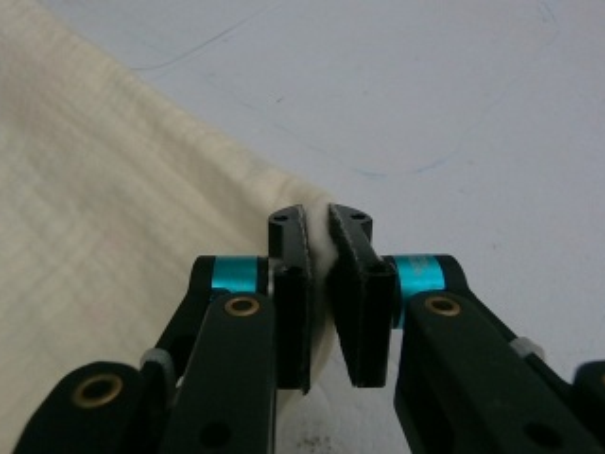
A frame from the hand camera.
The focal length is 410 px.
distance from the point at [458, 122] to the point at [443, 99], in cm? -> 1.5
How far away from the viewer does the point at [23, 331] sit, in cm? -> 12.4
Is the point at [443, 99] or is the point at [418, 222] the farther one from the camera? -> point at [443, 99]
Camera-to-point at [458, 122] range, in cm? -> 18.4
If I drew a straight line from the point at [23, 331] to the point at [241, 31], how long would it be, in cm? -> 17.7
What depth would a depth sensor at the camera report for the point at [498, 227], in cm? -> 15.4
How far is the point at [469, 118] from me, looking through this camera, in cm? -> 18.6
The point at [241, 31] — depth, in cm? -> 21.9
